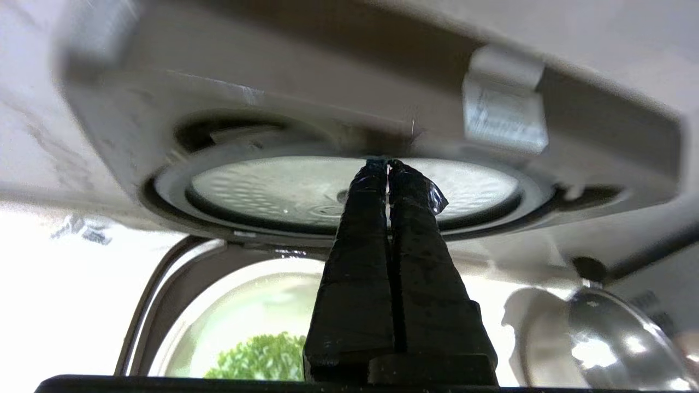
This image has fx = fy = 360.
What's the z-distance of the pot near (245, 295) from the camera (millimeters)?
347

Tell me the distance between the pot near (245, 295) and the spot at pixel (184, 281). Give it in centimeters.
6

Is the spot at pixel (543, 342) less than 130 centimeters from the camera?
Yes

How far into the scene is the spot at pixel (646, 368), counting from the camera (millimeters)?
605

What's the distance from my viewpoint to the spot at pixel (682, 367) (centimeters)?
58

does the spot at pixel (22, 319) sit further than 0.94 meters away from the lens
No

